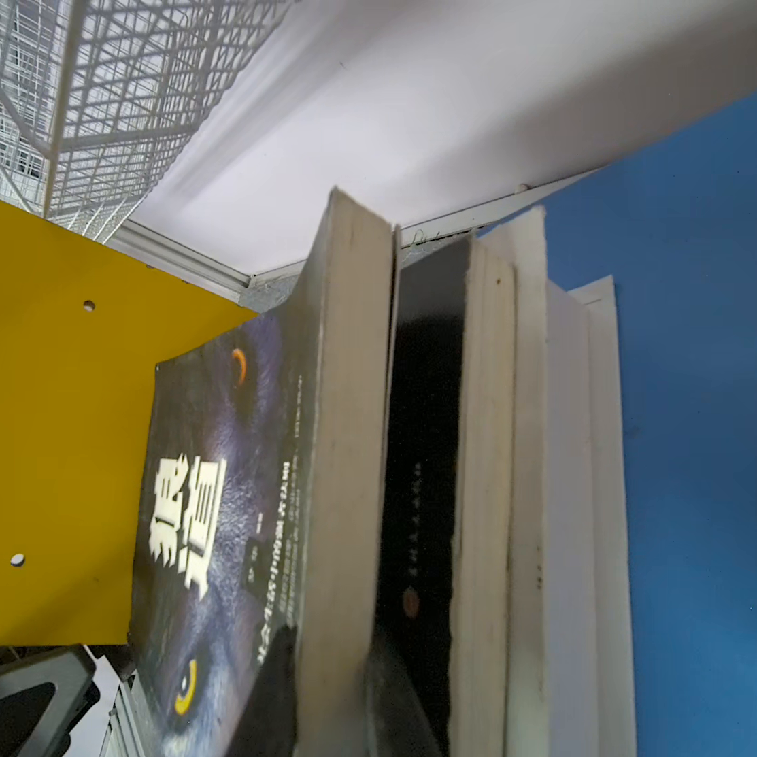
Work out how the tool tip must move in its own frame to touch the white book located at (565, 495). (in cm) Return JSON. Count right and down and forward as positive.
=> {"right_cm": 7, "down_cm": -1, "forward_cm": 4}
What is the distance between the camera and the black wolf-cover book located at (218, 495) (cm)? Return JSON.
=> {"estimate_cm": 14}
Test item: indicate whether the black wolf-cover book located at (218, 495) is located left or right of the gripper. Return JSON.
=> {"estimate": "left"}
